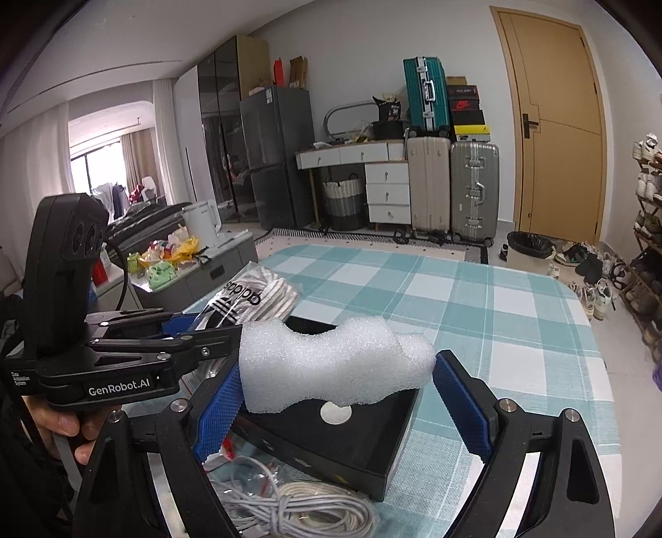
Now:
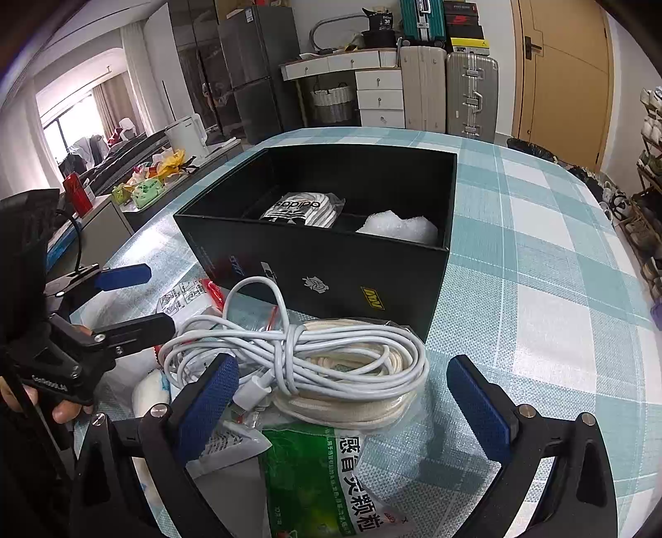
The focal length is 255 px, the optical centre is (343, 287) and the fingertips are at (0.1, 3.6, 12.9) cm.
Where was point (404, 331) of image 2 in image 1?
[361, 500]
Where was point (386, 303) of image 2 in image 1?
[350, 482]
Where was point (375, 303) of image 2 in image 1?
[343, 481]
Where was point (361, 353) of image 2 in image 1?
[330, 513]
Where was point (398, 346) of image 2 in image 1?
[355, 511]
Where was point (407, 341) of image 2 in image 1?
[362, 507]
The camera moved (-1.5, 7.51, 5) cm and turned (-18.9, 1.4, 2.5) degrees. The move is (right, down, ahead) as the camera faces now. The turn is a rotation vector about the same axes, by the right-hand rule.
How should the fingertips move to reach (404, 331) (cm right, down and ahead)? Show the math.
Match in image 1: (361, 500)
Lens distortion: too large to triangulate
Depth ≈ 11.7 cm
Right of the camera = (x − centre x) × depth / focal length = (404 − 343) × 11.7 / 255 = 2.8 cm
Down from the camera = (y − centre y) × depth / focal length = (331 − 287) × 11.7 / 255 = 2.0 cm
Offset = (right, down, depth) − fingertips = (2.8, 2.0, 11.7) − (0.1, 3.6, 12.9) = (2.7, -1.6, -1.2) cm
If I closed now, would that point be between the fingertips? no
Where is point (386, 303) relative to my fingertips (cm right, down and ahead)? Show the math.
Match in image 1: (350, 482)
Lens distortion: too large to triangulate
Depth ≈ 12.5 cm
Right of the camera = (x − centre x) × depth / focal length = (386 − 343) × 12.5 / 255 = 2.1 cm
Down from the camera = (y − centre y) × depth / focal length = (303 − 287) × 12.5 / 255 = 0.8 cm
Offset = (right, down, depth) − fingertips = (2.1, 0.8, 12.5) − (0.1, 3.6, 12.9) = (2.0, -2.8, -0.4) cm
If I closed now, would that point be between the fingertips? no
